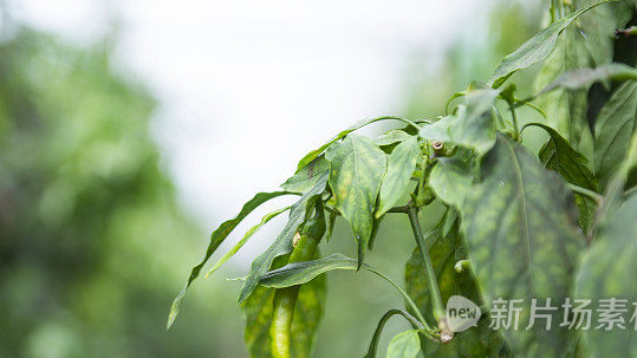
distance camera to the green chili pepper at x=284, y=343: 46.4 cm.
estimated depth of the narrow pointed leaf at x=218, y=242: 48.3 cm.
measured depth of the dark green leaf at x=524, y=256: 38.7 cm.
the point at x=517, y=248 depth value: 38.7 cm.
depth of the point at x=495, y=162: 40.4 cm.
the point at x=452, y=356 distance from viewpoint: 48.2 cm.
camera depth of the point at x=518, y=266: 38.6 cm.
